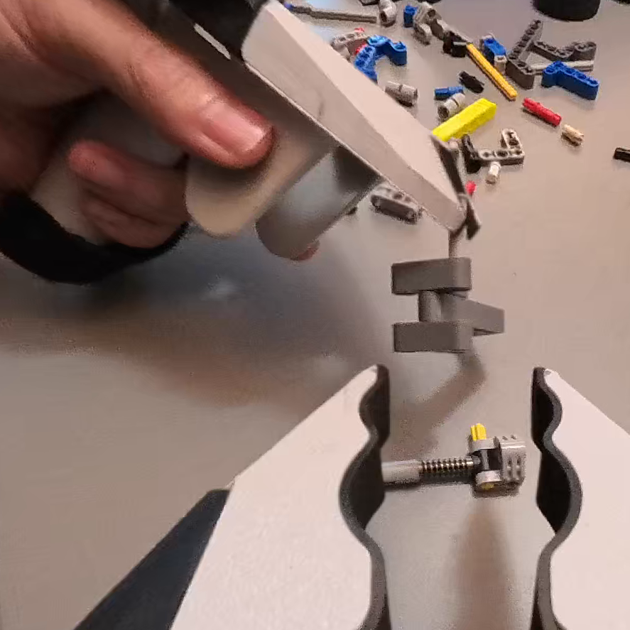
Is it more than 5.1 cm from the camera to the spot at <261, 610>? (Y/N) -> Y
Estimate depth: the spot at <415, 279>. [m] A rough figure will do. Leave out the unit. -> 0.16
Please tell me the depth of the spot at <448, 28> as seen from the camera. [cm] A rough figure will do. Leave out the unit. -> 37
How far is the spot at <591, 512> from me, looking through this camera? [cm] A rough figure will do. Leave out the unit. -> 8
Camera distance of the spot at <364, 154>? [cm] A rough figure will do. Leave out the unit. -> 15
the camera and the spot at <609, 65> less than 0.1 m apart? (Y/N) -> N
